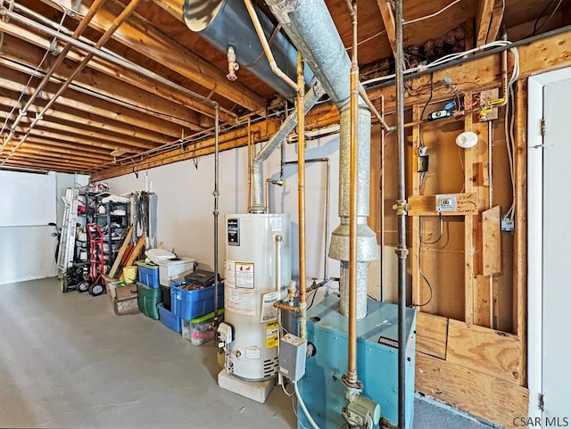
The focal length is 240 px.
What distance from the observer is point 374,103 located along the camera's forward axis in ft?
7.00

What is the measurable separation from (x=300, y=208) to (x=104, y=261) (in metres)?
5.16

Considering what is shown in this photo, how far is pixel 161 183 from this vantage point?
14.2 ft

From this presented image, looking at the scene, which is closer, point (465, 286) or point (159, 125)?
point (465, 286)

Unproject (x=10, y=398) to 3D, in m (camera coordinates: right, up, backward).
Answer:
(-2.09, -1.40, -1.84)

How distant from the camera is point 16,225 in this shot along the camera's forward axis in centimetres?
537

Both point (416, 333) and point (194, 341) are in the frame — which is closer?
point (416, 333)

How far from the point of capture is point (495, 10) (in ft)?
4.85

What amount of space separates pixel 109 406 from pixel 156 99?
2903 mm

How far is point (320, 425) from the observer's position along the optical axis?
4.88 ft

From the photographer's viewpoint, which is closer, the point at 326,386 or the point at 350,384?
the point at 350,384

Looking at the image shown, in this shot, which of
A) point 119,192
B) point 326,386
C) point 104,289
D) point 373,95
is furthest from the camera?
point 119,192

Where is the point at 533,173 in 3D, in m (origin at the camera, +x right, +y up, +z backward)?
(1.58, 0.26, -1.55)

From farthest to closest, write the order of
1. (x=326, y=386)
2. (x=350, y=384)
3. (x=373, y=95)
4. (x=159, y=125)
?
(x=159, y=125)
(x=373, y=95)
(x=326, y=386)
(x=350, y=384)

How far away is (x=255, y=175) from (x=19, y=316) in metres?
4.06

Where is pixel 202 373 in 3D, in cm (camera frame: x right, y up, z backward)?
(-74, -143, -218)

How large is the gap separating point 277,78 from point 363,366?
1.95 meters

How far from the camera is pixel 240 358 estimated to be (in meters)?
1.96

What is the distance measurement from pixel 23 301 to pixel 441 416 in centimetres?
588

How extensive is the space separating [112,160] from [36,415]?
4.71 m

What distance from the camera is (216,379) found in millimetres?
2102

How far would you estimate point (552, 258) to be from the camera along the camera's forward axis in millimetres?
1509

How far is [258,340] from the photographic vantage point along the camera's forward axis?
194 centimetres
